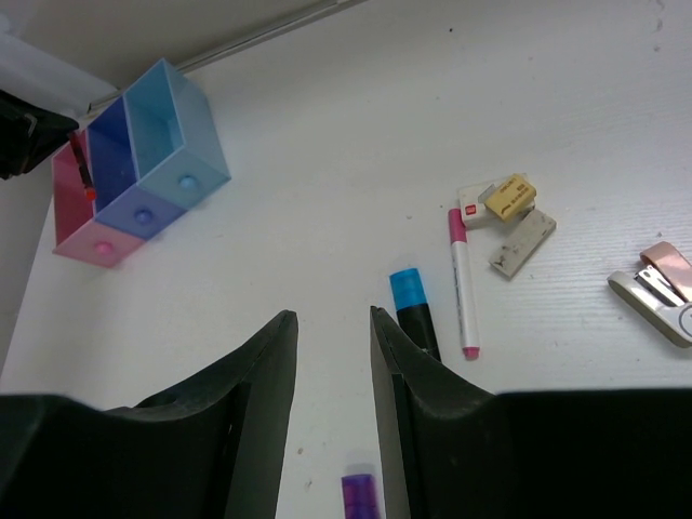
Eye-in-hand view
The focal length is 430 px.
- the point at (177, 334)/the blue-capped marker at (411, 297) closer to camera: blue-capped marker at (411, 297)
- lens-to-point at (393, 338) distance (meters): 0.111
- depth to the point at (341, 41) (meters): 0.495
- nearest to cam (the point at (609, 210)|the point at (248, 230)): point at (609, 210)
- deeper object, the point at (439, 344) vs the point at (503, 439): point at (439, 344)
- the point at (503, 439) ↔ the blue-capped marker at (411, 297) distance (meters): 0.318
